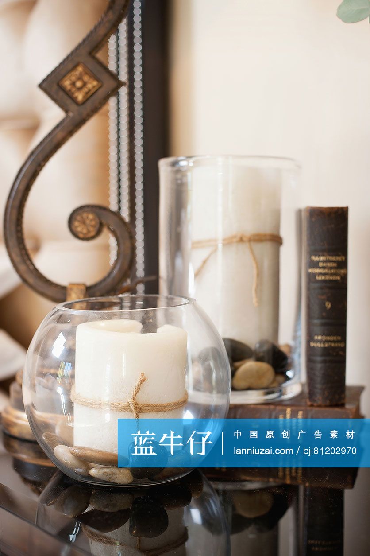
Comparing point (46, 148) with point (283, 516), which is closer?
point (283, 516)

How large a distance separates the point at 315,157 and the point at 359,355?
263 millimetres

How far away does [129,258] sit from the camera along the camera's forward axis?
24.9 inches

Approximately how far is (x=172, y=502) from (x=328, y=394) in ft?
0.67

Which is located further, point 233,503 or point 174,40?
point 174,40

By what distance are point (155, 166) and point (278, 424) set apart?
0.49 meters

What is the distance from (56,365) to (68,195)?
54cm

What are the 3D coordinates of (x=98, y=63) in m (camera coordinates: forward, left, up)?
(0.61, 0.09, 0.23)

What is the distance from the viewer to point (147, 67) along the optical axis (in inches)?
34.6

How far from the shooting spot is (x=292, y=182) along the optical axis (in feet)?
2.10

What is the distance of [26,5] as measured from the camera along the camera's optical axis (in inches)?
37.4

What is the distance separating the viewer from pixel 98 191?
36.8 inches

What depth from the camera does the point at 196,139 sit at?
864 millimetres

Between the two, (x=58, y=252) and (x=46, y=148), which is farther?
(x=58, y=252)

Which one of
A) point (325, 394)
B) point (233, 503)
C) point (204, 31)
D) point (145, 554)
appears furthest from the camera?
point (204, 31)

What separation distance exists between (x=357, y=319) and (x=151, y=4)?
57 centimetres

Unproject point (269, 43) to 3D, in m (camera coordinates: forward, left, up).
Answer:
(0.76, -0.12, 0.32)

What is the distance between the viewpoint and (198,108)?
86 centimetres

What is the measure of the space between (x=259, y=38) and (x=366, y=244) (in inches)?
12.7

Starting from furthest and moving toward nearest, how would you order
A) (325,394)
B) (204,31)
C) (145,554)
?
(204,31) > (325,394) > (145,554)

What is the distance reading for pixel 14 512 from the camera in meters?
0.42

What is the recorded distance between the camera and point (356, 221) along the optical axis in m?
0.71

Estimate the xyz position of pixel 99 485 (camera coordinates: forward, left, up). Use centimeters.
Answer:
(46, 7, -17)
